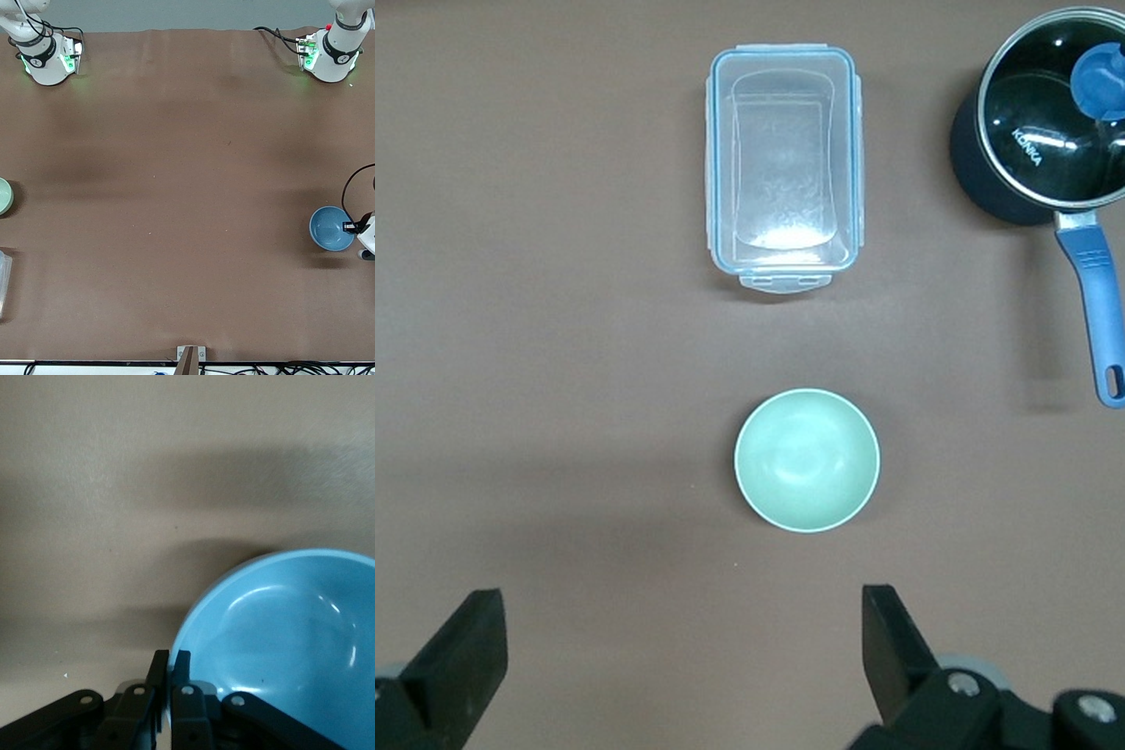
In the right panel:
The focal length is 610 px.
[request] Would the gripper have to move left or right to meet the green bowl @ (808,461)?
[reply] right
[request] Estimate how much forward motion is left before the fingertips draw even with the green bowl @ (808,461).
[reply] approx. 427 mm
